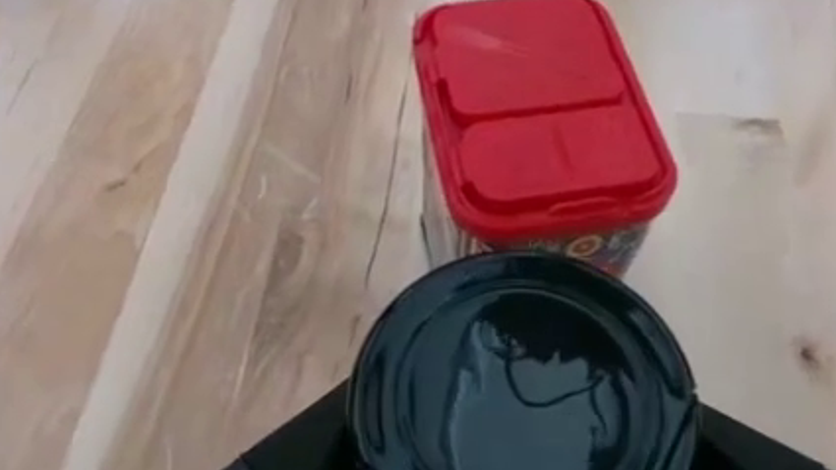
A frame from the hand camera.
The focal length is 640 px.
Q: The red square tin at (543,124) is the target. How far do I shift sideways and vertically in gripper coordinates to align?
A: Right by 8 millimeters; up by 44 millimeters
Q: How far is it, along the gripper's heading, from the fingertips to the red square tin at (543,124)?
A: About 41 millimeters
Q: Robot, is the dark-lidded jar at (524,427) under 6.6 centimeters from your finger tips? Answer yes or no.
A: Yes
